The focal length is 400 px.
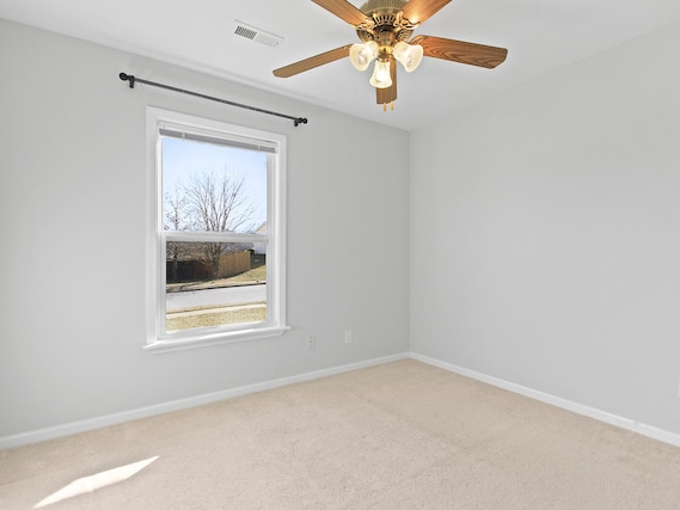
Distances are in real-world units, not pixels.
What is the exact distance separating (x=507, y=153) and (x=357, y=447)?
2.60 metres

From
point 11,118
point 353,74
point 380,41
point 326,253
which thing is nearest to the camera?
point 380,41

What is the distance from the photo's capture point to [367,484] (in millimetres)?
1999

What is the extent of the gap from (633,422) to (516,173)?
197 centimetres

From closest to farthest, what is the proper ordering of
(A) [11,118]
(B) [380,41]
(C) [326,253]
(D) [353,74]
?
(B) [380,41] → (A) [11,118] → (D) [353,74] → (C) [326,253]

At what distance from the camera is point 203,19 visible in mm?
2402

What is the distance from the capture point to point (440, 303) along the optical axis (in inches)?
158

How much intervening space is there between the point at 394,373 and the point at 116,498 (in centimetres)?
246

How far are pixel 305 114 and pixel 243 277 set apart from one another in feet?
5.12

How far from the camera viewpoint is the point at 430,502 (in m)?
1.85

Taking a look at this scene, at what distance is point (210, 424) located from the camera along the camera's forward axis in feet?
8.84

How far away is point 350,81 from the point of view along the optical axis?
318 cm

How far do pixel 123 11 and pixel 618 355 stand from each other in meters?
3.78

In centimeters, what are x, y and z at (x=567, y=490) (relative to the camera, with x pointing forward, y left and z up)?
(193, -111, -115)

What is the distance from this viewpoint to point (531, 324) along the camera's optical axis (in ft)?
10.5

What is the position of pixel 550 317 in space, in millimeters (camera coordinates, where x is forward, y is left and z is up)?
(3060, -1630, -481)

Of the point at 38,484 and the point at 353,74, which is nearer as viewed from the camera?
the point at 38,484

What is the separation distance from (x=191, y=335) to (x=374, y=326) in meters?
1.80

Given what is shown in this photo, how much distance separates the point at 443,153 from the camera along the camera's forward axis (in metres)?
3.96

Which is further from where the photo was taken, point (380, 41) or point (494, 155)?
point (494, 155)

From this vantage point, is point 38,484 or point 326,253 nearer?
point 38,484

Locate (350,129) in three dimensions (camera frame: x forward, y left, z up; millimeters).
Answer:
(3899, -107, 1225)

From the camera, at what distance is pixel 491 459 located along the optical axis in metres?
2.22
